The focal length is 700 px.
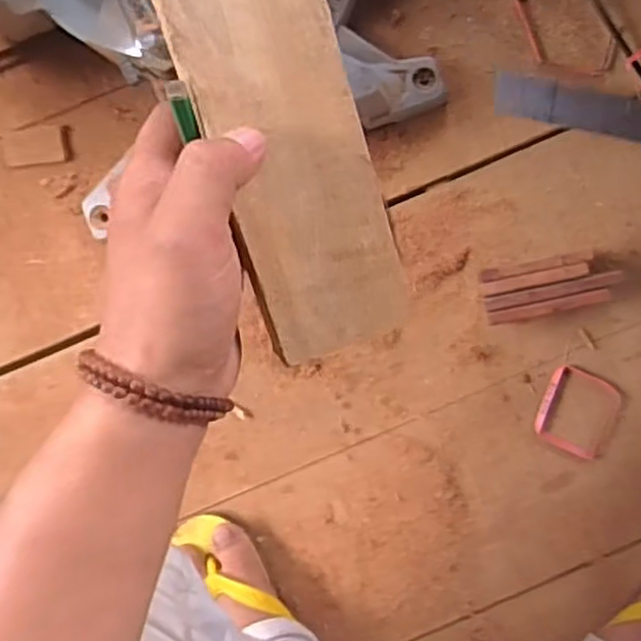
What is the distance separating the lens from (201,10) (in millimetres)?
276

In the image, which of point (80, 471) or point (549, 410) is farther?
point (549, 410)

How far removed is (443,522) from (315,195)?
453 millimetres

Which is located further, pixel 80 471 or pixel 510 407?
pixel 510 407

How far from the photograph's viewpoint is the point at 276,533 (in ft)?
2.273

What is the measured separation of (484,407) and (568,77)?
32.3cm

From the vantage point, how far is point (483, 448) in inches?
25.43

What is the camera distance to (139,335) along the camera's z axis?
0.896 ft

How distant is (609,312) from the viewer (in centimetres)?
61.5

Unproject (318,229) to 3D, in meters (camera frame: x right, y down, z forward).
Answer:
(0.002, -0.039, 0.300)

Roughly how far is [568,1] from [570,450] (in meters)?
0.422

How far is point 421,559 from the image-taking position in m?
0.661

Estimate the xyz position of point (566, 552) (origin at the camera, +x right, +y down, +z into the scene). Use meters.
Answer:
(0.238, 0.224, 0.636)

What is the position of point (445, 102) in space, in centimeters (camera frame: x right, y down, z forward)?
(12.1, -20.5, 64.0)

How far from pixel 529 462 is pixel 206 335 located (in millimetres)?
453

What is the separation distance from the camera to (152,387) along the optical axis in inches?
10.80

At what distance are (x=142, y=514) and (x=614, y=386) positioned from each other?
0.476m

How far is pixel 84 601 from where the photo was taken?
0.281 meters

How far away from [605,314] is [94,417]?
1.600 ft

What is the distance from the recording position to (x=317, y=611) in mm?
681
